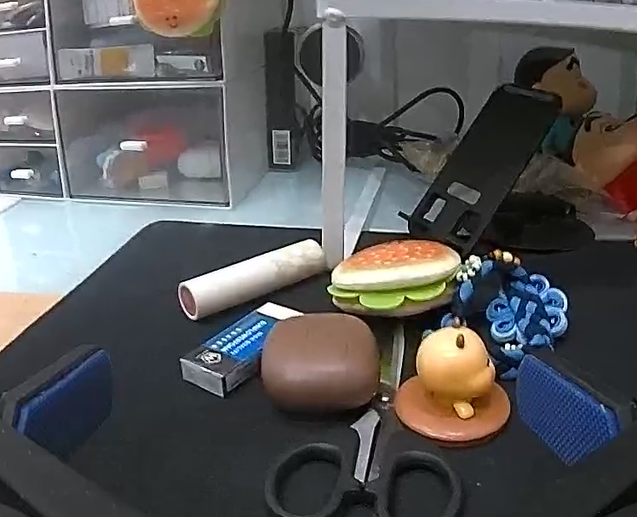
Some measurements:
the blue knot charm at (x=525, y=314) depth from viewpoint = 10.8 inches
camera range to the brown oval case at (x=320, y=365) = 9.2 inches
the white stand at (x=584, y=20) vs the orange figurine at (x=452, y=382) depth delta = 1.8 inches
nearest to cam (the blue box at (x=239, y=348)|the spot at pixel (x=335, y=428)) = the spot at pixel (x=335, y=428)
camera-nearest of the spot at pixel (x=398, y=376) and the black mat at (x=158, y=310) = the spot at pixel (x=398, y=376)
the white tube at (x=252, y=284) depth (from camera) = 12.4 inches
lens-to-toy burger at (x=394, y=276) distance = 11.0 inches
